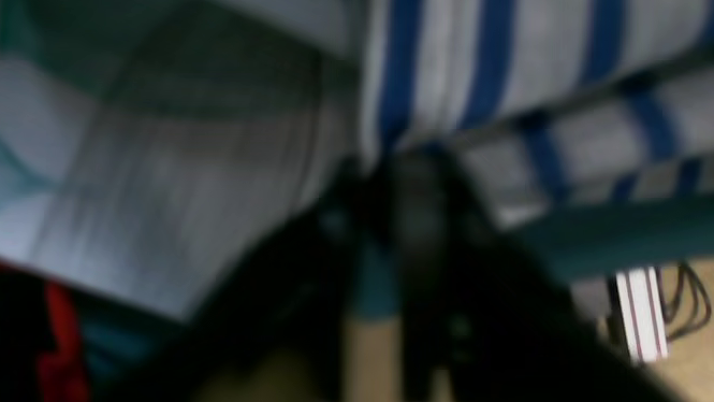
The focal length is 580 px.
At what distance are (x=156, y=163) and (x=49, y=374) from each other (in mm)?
77

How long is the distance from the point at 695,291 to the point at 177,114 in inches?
39.00

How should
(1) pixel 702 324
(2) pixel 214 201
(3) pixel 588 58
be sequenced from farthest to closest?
1. (1) pixel 702 324
2. (2) pixel 214 201
3. (3) pixel 588 58

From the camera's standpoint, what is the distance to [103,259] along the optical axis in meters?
0.182

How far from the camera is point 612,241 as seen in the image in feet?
0.551

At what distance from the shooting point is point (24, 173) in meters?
0.180

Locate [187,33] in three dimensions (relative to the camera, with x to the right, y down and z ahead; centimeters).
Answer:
(-4.5, -4.4, 16.4)

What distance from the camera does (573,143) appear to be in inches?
5.57

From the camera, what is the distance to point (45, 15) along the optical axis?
16.8 centimetres

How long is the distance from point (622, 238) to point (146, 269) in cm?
14.4

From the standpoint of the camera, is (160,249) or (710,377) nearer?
(160,249)

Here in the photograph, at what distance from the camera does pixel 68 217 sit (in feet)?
0.592

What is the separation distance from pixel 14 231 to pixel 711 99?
0.198 metres

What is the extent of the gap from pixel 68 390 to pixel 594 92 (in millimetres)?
183

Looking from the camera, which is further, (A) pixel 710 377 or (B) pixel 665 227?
(A) pixel 710 377

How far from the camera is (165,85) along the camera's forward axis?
16.9 cm

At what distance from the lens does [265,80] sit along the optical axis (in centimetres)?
16.5

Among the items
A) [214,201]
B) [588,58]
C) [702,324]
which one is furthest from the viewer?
[702,324]

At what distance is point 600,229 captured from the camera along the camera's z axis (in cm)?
16.7

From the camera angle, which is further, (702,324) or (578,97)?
(702,324)

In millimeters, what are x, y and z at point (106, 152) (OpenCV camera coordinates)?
(-72, -14, 176)

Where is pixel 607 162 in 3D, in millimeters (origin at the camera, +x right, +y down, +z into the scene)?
(62, -9, 141)

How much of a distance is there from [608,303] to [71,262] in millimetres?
871
